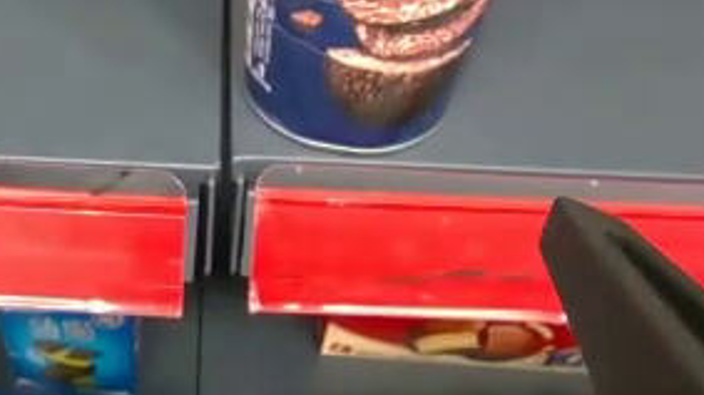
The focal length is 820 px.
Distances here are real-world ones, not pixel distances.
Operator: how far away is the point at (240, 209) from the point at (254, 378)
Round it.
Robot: About 45 centimetres.
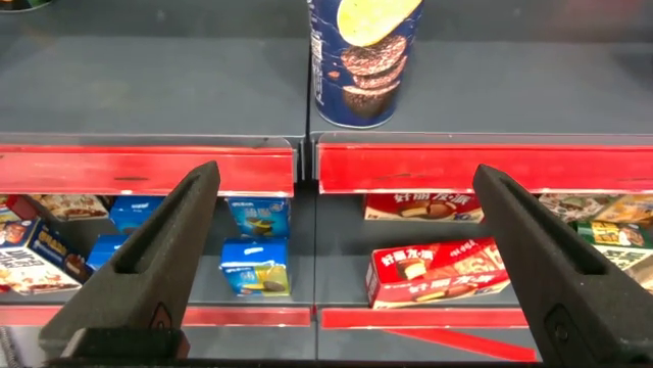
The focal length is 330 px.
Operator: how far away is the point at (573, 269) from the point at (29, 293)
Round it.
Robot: About 81 centimetres.
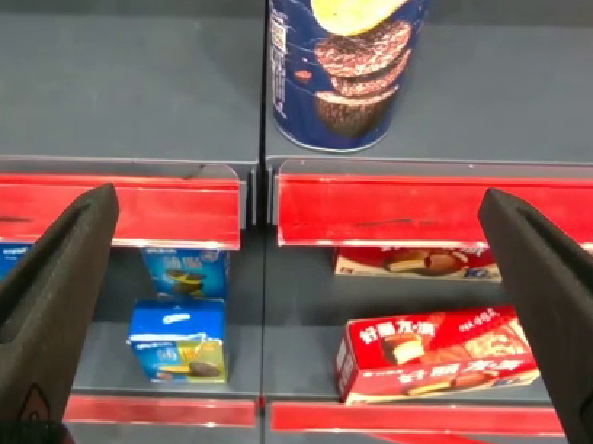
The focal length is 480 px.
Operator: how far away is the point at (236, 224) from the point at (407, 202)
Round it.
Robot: About 9 centimetres.
